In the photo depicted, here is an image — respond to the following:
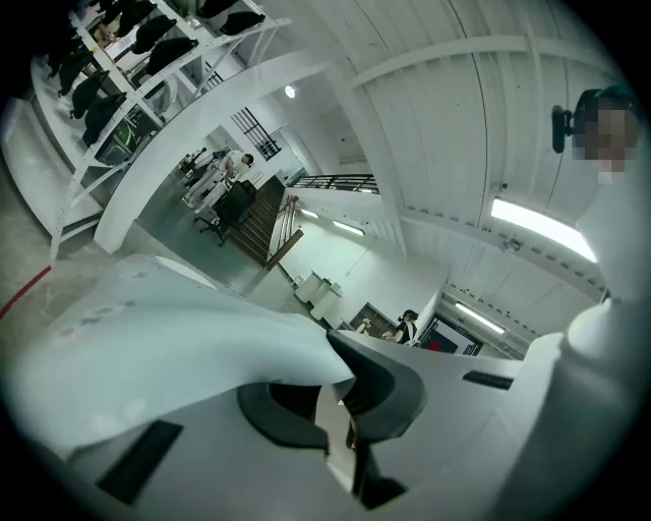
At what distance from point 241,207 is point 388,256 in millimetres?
3303

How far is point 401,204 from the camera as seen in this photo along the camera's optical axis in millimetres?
2317

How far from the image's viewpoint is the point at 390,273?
328.0cm

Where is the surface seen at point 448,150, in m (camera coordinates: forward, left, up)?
(1.191, -1.340, 1.147)

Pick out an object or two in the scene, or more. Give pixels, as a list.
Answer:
- cloth (153, 326)

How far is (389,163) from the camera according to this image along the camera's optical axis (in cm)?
184.4

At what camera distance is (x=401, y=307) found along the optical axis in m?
2.74

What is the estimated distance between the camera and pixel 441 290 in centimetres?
311.2

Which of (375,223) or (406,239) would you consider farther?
(375,223)

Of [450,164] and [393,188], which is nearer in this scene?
[450,164]

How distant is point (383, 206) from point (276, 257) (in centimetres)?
257.1

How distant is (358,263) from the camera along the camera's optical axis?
3.84 meters

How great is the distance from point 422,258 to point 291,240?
3.03 meters

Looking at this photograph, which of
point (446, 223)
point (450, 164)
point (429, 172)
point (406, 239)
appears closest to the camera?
point (450, 164)

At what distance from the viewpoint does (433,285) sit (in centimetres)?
265.6

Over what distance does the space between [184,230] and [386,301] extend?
3.60 meters

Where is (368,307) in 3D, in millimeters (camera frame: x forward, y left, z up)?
(3001, -923, -1053)

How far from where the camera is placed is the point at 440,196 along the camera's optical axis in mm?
1734
